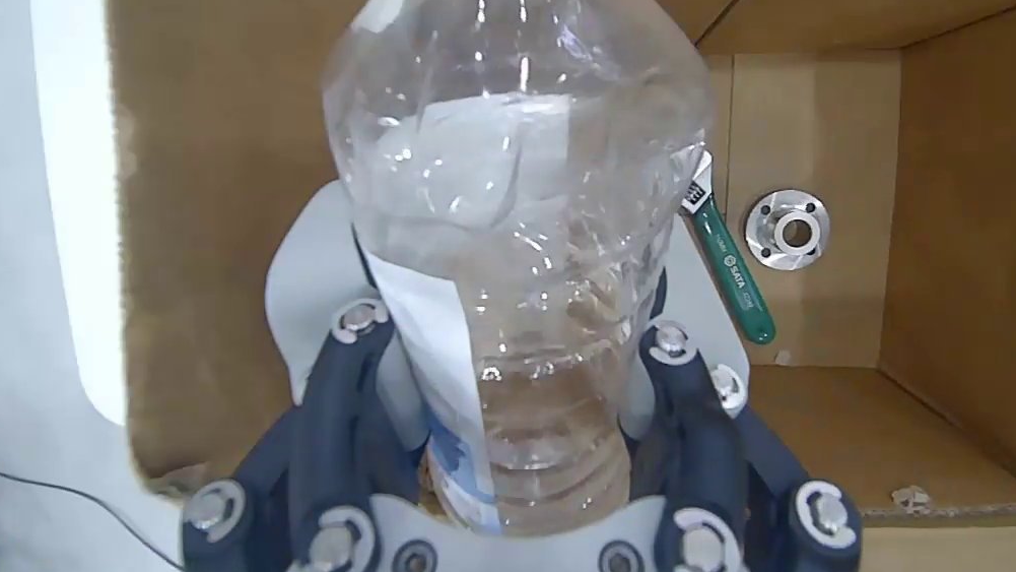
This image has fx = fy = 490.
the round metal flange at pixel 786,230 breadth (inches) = 2.1
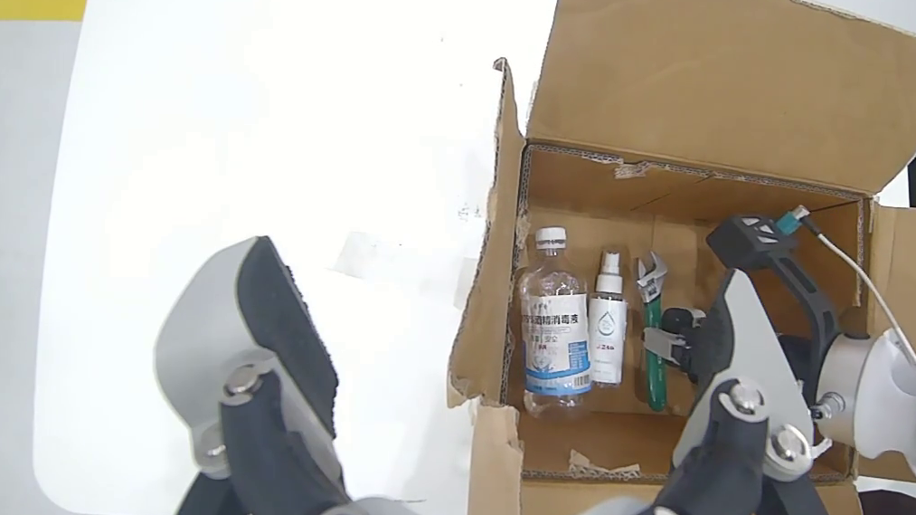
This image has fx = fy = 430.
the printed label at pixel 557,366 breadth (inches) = 2.3
